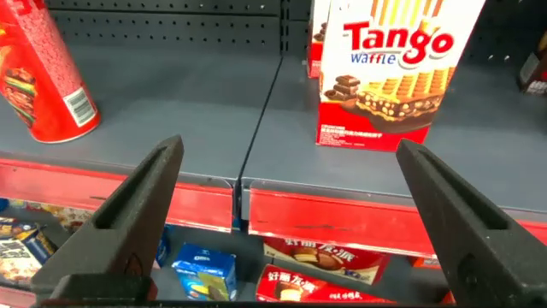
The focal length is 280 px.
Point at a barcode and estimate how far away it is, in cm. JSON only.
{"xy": [79, 107], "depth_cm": 29.0}
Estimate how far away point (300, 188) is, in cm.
24.0
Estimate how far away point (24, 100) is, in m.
0.265
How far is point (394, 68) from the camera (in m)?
0.221
